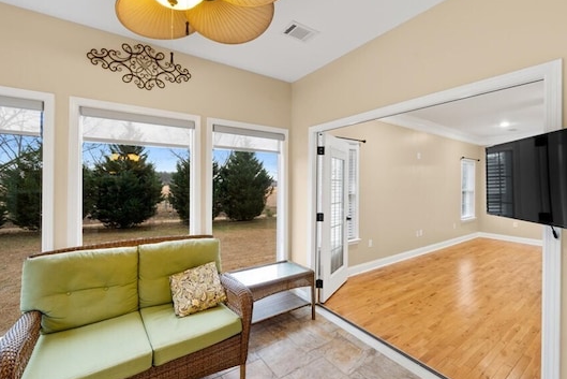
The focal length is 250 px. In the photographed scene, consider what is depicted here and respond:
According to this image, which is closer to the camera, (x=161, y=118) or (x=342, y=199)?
(x=161, y=118)

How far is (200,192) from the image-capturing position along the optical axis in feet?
8.88

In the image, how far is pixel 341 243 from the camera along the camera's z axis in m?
3.61

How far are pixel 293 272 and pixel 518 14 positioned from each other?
2.62 m

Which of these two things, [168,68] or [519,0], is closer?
[519,0]

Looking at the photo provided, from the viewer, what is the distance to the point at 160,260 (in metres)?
2.03

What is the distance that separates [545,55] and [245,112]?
2461 mm

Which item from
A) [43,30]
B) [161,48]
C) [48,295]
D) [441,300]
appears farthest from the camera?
[441,300]

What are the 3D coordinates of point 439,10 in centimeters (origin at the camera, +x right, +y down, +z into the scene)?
(116, -133, 201)

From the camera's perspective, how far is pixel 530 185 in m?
1.54

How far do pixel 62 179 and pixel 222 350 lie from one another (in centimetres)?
189

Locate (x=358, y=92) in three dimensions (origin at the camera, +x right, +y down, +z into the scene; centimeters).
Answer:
(74, -95, 260)

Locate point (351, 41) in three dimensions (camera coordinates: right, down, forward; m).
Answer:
(0.64, -1.41, 2.51)

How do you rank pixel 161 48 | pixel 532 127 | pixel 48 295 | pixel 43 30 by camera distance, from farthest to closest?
pixel 532 127, pixel 161 48, pixel 43 30, pixel 48 295

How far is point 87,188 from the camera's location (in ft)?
7.24

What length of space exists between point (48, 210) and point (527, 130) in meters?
8.66

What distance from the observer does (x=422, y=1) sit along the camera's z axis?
1.99 metres

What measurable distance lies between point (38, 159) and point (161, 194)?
3.22ft

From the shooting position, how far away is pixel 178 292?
1.93m

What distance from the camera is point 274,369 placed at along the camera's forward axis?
1.94m

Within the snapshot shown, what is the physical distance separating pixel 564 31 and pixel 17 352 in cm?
333

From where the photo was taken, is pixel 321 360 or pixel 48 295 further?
pixel 321 360

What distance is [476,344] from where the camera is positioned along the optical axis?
92.3 inches
